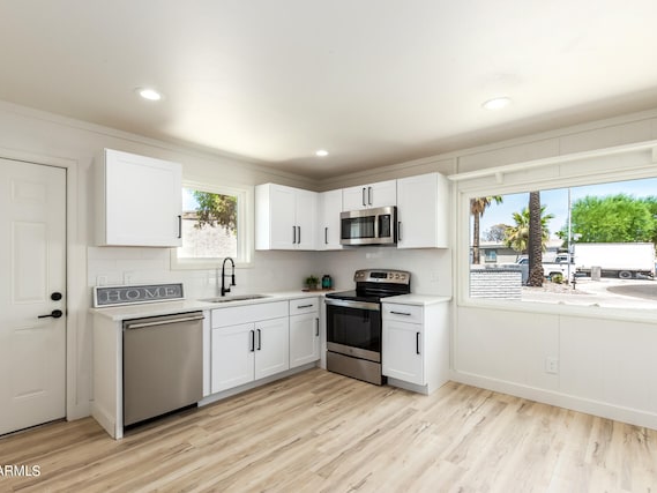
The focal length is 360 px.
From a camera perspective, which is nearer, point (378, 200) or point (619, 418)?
point (619, 418)

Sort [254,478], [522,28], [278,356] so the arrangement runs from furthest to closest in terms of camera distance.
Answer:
[278,356], [254,478], [522,28]

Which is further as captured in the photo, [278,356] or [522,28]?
[278,356]

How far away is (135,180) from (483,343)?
11.7 feet

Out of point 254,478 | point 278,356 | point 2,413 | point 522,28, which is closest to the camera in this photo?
point 522,28

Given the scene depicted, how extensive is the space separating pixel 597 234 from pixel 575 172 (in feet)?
1.88

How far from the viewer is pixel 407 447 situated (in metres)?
2.49

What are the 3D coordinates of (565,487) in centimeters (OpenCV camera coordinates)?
(136, 139, 204)

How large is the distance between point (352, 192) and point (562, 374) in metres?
2.74

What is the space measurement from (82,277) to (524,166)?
12.9 ft

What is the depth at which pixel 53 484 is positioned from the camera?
6.81 ft

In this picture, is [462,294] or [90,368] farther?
[462,294]

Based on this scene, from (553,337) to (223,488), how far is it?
2906 mm

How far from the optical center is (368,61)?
2052mm

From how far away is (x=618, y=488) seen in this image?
2020 millimetres

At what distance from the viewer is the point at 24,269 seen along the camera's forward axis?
271 cm

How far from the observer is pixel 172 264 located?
11.5 ft

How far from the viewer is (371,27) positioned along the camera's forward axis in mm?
1743

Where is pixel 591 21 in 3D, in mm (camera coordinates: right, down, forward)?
(1250, -1070, 1688)

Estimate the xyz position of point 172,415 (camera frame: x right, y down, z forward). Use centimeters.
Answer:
(-131, 141, 298)

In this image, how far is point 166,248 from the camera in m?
3.45

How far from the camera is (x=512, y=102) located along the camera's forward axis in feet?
8.46

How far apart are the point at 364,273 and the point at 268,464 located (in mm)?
2521
